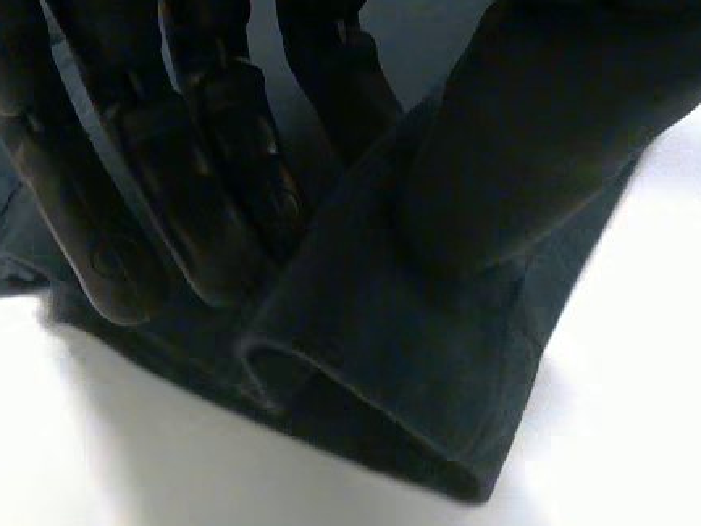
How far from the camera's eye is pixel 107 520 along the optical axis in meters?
0.190

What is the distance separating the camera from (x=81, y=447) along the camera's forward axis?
205 mm

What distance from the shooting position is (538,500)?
19.2 cm

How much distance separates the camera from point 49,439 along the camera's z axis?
0.681 feet

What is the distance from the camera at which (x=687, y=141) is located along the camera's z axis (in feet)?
0.938
